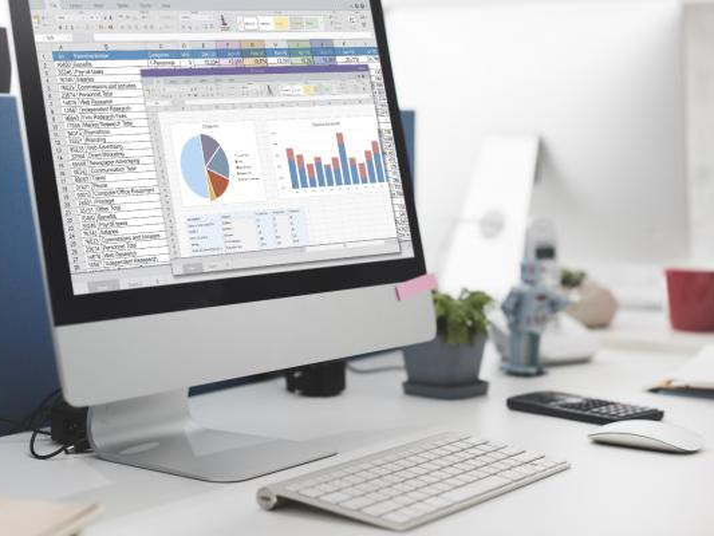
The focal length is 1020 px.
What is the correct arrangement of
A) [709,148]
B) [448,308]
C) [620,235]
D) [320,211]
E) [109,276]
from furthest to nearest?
[709,148]
[620,235]
[448,308]
[320,211]
[109,276]

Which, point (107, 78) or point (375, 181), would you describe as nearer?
point (107, 78)

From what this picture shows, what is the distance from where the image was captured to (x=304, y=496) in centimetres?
91

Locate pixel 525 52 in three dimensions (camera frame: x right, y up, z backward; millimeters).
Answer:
(291, 370, -1763)

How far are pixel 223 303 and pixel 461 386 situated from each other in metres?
0.47

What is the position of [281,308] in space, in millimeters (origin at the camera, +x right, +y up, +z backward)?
(-83, -45, -1126)

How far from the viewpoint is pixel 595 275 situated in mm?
2539

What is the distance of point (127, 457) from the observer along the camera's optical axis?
3.64 feet

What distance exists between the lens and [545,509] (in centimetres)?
92

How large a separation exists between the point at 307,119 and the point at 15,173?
382 mm

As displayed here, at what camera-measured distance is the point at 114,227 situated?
1015 millimetres

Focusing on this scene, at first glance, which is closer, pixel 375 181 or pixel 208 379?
pixel 208 379

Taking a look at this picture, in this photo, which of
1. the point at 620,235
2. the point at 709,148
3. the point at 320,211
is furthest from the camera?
the point at 709,148

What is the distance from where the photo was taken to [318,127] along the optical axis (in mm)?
1203

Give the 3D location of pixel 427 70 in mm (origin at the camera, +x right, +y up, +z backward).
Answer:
(130, 361, -1867)

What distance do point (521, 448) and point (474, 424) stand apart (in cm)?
16

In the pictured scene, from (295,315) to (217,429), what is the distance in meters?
0.21

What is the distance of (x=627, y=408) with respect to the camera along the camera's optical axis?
4.22 ft

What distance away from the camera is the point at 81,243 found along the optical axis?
0.99 metres

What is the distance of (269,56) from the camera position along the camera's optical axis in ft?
3.86

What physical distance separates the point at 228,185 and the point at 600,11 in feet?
2.85

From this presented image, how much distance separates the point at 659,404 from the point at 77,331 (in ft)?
2.60

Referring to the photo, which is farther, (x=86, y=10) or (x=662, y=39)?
(x=662, y=39)
